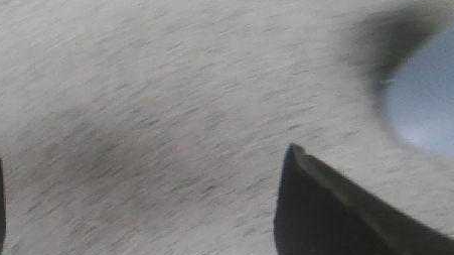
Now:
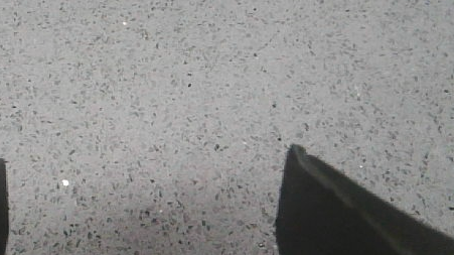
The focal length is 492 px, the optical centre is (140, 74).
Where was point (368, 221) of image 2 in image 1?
on the gripper
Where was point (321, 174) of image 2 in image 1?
on the gripper
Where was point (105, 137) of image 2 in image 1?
out of view
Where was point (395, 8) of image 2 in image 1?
hidden
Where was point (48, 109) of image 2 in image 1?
out of view
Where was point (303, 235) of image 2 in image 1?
on the gripper
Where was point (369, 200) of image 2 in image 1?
on the gripper
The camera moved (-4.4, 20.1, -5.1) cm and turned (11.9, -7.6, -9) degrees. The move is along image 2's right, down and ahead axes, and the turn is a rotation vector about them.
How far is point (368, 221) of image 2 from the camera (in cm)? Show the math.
Match in image 1: it moves with the camera, so can't triangulate
Depth ≈ 8.0 cm
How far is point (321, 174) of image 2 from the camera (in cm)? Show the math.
Match in image 1: it moves with the camera, so can't triangulate
Depth ≈ 9.8 cm
